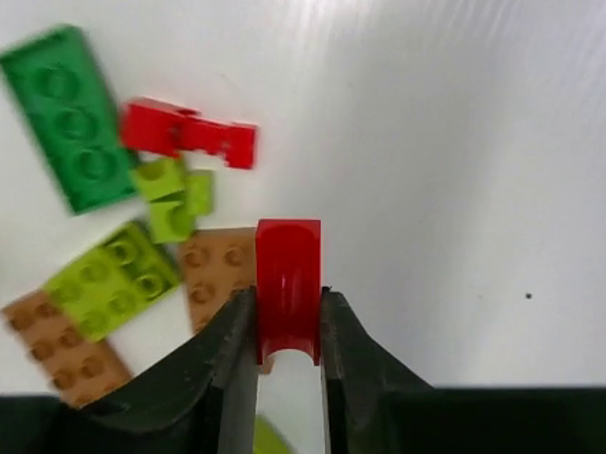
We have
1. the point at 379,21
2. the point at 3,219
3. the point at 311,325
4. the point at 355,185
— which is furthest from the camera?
the point at 3,219

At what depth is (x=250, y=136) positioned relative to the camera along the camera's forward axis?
206 millimetres

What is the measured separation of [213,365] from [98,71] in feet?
0.506

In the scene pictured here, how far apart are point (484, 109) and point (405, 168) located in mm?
35

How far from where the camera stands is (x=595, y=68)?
19.1 centimetres

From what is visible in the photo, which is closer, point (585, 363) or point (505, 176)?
point (505, 176)

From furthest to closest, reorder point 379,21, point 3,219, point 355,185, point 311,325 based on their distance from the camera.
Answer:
point 3,219, point 355,185, point 379,21, point 311,325

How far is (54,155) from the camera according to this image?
0.213 metres

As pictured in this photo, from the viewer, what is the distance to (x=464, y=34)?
7.56 inches

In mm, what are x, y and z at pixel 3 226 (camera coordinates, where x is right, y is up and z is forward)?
(-126, 0, 236)

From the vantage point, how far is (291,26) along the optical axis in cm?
19.7

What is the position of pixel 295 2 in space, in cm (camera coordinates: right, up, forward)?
(-0.2, 7.8, 19.5)

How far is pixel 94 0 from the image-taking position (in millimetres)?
202

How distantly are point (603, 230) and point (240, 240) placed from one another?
139mm

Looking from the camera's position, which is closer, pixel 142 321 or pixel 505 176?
pixel 505 176

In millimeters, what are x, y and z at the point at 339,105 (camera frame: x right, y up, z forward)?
(14, 44, 204)

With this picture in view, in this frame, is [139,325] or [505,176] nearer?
[505,176]

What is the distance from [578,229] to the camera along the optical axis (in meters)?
0.210

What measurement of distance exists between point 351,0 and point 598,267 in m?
0.138

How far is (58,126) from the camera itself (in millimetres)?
208

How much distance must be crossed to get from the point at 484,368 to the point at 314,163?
0.371 ft

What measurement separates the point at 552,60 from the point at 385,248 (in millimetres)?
91

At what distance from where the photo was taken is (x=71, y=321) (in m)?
0.237
